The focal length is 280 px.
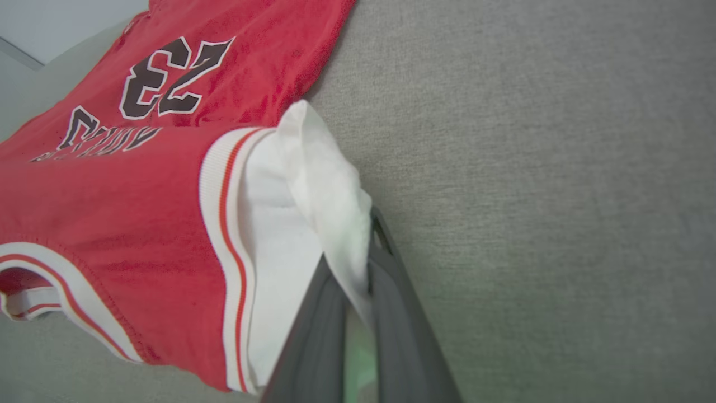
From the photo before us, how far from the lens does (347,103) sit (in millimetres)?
165

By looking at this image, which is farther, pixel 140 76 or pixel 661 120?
pixel 140 76

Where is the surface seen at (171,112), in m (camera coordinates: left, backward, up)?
(0.139, -0.203, 0.064)

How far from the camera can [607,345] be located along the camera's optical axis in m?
0.10

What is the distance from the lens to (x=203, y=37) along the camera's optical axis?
22.9 centimetres

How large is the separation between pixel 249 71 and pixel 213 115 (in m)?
0.04

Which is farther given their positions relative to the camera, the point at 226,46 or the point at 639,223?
the point at 226,46

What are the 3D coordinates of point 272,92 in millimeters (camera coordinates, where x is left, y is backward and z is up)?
(55, -179, 69)

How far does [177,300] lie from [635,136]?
9.19 inches

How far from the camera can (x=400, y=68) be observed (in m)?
0.16

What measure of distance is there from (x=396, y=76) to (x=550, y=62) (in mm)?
81

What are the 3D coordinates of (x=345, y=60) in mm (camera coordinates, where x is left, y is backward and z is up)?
(7, -179, 90)

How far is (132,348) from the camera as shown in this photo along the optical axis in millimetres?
144

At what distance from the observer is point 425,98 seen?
0.498 ft

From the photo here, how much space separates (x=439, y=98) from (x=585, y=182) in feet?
0.26

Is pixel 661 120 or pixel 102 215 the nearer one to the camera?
pixel 661 120

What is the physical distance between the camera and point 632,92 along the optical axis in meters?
0.12

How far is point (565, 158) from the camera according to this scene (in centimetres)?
12.2

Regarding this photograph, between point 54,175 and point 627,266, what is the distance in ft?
1.00

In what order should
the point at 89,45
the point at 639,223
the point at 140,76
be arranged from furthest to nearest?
the point at 89,45, the point at 140,76, the point at 639,223

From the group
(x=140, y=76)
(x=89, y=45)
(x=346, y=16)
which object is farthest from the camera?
(x=89, y=45)

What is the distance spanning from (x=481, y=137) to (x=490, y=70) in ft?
0.14

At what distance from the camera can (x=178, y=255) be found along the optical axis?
14.2 centimetres
